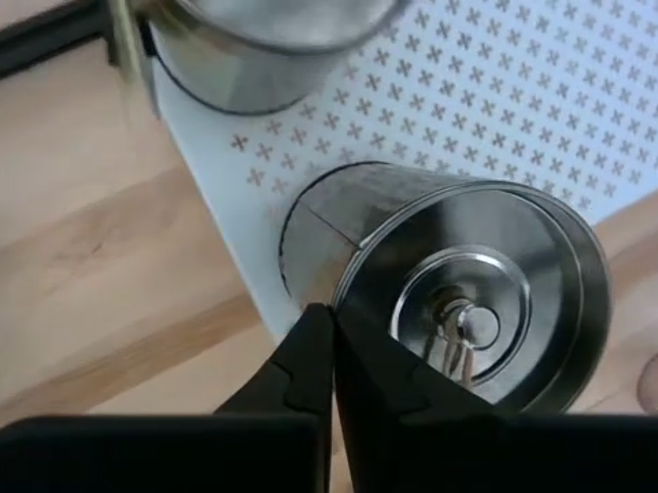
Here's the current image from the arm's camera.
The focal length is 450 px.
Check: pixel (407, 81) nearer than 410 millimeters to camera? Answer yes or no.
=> yes
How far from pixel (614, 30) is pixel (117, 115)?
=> It comes to 308 millimeters.
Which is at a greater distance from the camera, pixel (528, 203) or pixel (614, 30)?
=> I'd go with pixel (614, 30).
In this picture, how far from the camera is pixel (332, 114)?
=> 208 millimeters from the camera.
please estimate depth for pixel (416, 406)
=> I'd say 61 millimeters.
